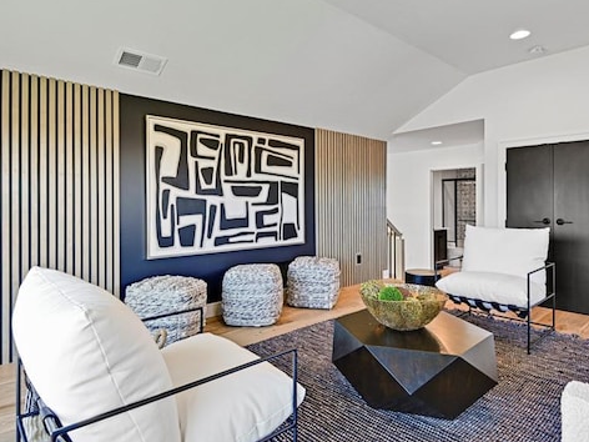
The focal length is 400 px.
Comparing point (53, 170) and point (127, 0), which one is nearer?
point (127, 0)

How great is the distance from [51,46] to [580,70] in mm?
4995

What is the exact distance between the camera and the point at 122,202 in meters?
3.62

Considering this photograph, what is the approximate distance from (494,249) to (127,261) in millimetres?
3483

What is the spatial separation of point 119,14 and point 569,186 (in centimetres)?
465

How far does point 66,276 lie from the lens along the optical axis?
1.52 meters

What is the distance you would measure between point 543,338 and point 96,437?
11.6 ft

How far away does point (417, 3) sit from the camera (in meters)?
3.14

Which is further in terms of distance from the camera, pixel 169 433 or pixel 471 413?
pixel 471 413

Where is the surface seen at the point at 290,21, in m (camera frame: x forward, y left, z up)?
(3.30, 0.04, 1.68)

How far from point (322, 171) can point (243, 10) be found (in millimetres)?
2610

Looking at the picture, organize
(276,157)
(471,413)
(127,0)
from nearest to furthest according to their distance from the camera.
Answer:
1. (471,413)
2. (127,0)
3. (276,157)

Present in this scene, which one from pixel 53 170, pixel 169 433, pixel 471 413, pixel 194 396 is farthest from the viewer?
pixel 53 170

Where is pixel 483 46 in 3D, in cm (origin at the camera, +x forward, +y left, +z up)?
(407, -197, 182)

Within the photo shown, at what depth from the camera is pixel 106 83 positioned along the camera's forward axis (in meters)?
3.38

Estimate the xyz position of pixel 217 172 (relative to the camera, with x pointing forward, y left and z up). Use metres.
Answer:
(4.23, 0.82, 0.51)

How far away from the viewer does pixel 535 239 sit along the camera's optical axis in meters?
3.64

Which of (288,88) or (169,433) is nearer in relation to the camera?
(169,433)

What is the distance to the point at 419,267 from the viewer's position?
25.4ft

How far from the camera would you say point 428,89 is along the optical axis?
5073 mm

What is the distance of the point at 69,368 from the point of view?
113 cm

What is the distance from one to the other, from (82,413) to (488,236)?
382 centimetres

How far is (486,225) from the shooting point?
16.5 feet
